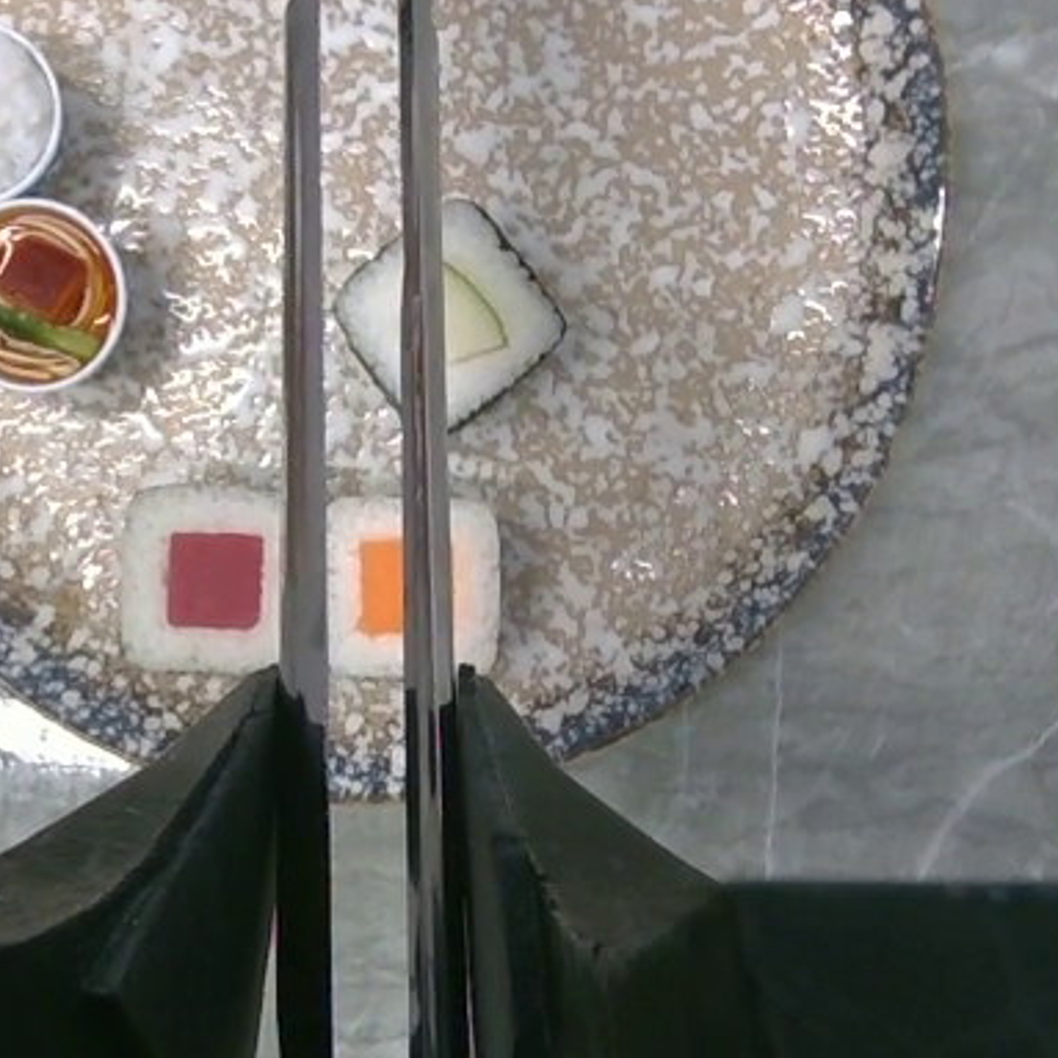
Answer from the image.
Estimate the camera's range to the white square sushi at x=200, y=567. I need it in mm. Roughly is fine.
238 mm
